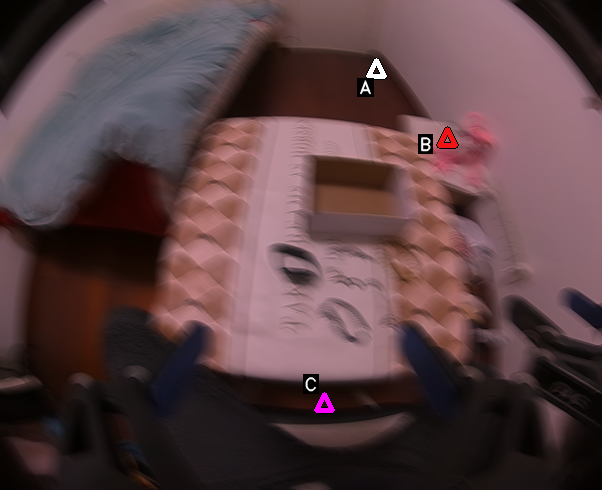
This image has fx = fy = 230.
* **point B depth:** 0.854 m
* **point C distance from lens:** 0.660 m
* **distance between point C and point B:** 1.256 m
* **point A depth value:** 1.541 m
